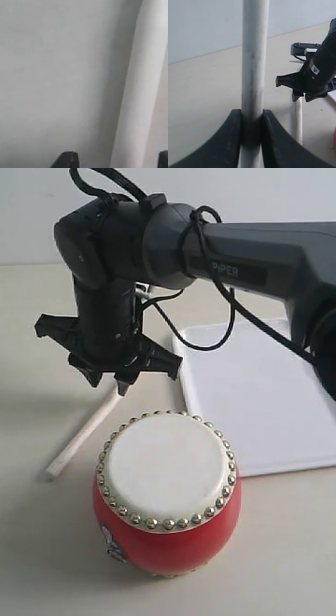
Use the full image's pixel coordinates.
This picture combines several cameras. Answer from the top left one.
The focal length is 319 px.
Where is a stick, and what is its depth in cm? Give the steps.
Position in the image: (145, 86)
Edges: (123, 96), (155, 102)
Apparent span = √((155 − 123)² + (102 − 96)²) = 33 px
Real span ≈ 1.4 cm
Depth = focal length × real span ÷ apparent span = 319 × 1.4 ÷ 33 = 13.5 cm
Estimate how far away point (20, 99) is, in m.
0.158
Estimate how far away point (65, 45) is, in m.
0.150
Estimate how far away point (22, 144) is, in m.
0.161
